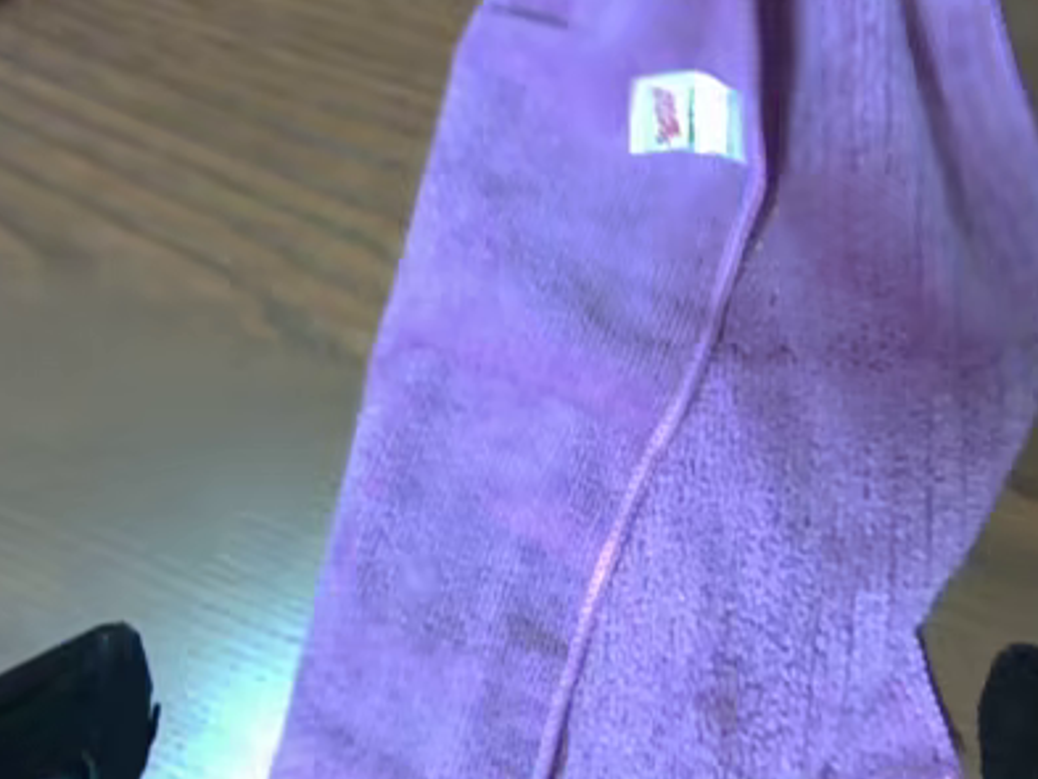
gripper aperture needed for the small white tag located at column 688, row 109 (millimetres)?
Around 32 millimetres.
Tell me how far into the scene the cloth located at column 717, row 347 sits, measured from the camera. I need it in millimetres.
Around 244 millimetres.
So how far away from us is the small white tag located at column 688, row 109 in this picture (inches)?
Around 9.9 inches.
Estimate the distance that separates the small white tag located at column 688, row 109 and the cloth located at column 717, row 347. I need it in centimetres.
Around 7.1 centimetres.
